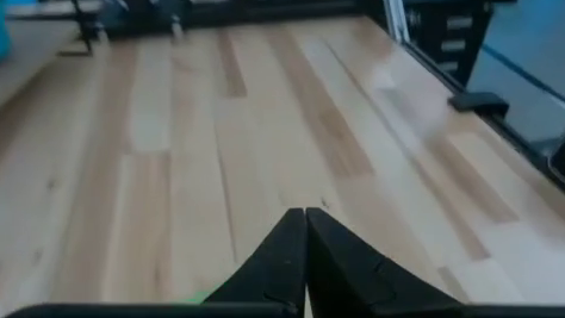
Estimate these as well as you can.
[request] I need to know which of the point at [523, 48] and the point at [367, 178] is farther from the camera.
[reply] The point at [523, 48] is the more distant one.
[request] between the point at [8, 169] and the point at [147, 23] which is further from camera
[reply] I'd go with the point at [147, 23].
[request] Which one is closer up, the point at [526, 269] or the point at [484, 188]?
[reply] The point at [526, 269] is closer to the camera.
